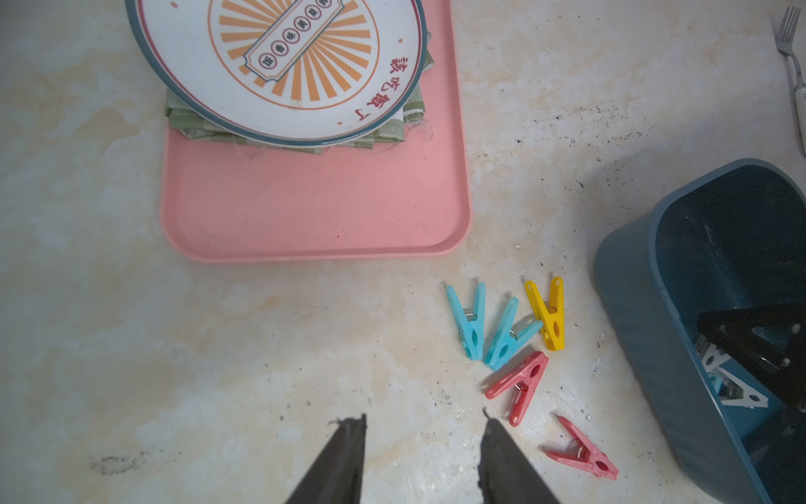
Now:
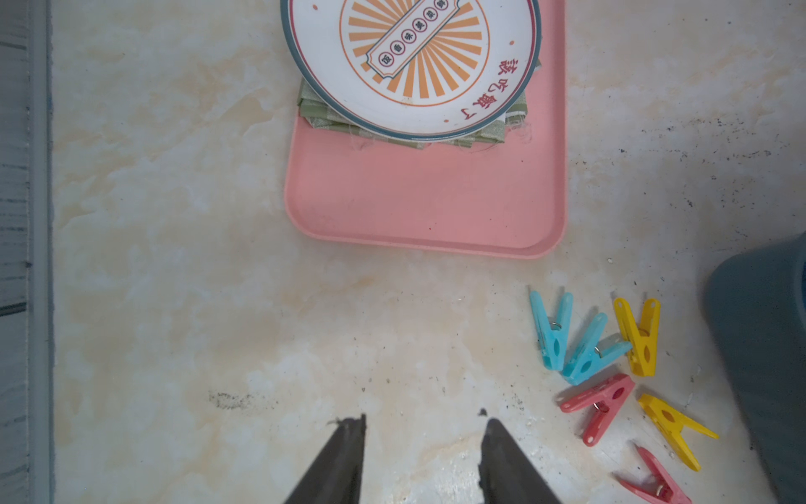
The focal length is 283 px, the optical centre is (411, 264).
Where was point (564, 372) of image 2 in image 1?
[485, 360]
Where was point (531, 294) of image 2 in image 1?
[446, 289]
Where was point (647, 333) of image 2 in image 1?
[555, 309]
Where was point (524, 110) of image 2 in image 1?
[421, 107]
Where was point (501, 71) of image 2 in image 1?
[393, 69]
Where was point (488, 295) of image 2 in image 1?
[405, 296]
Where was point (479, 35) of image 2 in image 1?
[367, 34]
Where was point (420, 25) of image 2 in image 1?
[302, 24]
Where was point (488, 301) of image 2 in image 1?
[405, 302]
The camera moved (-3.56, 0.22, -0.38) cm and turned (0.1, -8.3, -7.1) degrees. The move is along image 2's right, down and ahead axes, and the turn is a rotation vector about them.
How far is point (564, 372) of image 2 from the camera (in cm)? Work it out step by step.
Same point in image 1: (485, 360)
Lens distortion: small
Corrected for the turn = (485, 360) rotated by (-0.1, 8.3, 7.1) degrees = (517, 377)
Parallax in x = 517 - 564 = -47 px
Pixels from centre = 517 - 411 = 106 px
Depth = (focal length * move right - pixels from centre * move ahead) / parallax = (283 * (-3.56) - 106 * (-0.38)) / (-47) = (-1007.48 - (-40.28)) / (-47) = -967.2 / (-47) = 20.6 cm
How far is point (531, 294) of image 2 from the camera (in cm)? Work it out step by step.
Same point in image 1: (446, 289)
Lens distortion: small
Corrected for the turn = (446, 289) rotated by (-0.1, 8.3, 7.1) degrees = (485, 297)
Parallax in x = 485 - 531 = -46 px
Pixels from centre = 485 - 411 = 74 px
Depth = (focal length * move right - pixels from centre * move ahead) / parallax = (283 * (-3.56) - 74 * (-0.38)) / (-46) = (-1007.48 - (-28.12)) / (-46) = -979.36 / (-46) = 21.3 cm
